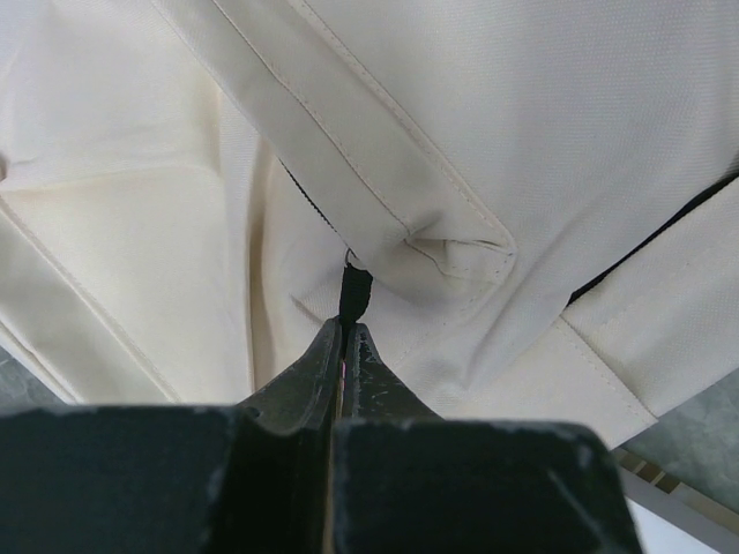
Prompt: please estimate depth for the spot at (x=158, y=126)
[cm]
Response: about 19.6 centimeters

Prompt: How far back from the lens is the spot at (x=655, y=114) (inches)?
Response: about 5.6 inches

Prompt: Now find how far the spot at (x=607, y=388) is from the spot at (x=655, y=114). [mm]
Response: about 98 millimeters

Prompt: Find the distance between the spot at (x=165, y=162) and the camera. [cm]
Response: about 19.8 centimeters

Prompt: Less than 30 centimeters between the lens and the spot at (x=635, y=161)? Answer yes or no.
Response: yes

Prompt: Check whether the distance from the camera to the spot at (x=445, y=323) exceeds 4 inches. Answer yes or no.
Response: yes

